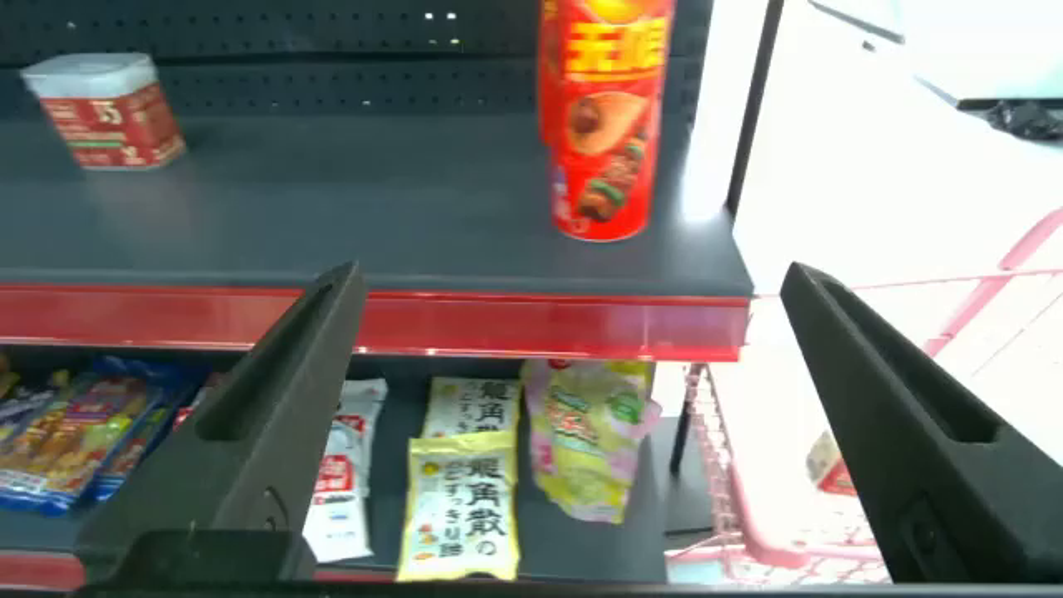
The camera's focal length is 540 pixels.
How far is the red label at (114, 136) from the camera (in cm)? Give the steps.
Actual size ≈ 6.0 cm
Edge pixels: (109, 98), (119, 167)
Size in pixels = √((119 − 109)² + (167 − 98)²) = 70 px
Depth = focal length × actual size ÷ size in pixels = 540 × 6.0 ÷ 70 = 46.3 cm
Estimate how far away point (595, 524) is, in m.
0.646
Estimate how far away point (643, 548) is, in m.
0.623
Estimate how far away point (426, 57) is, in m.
0.545
